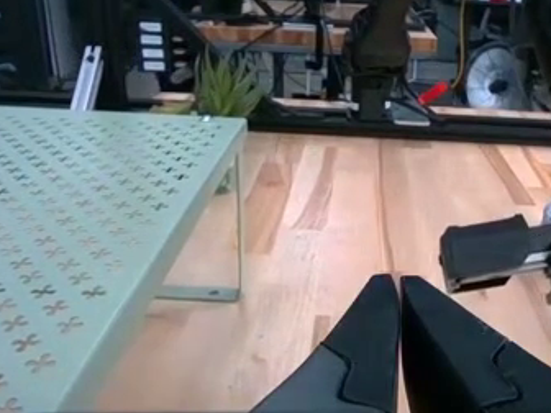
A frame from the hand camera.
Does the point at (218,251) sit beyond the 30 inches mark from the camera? nope
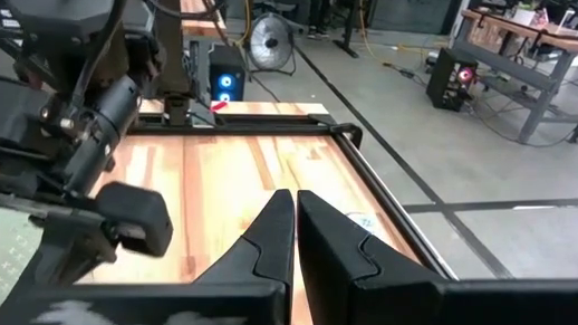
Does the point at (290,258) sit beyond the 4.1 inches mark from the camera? nope
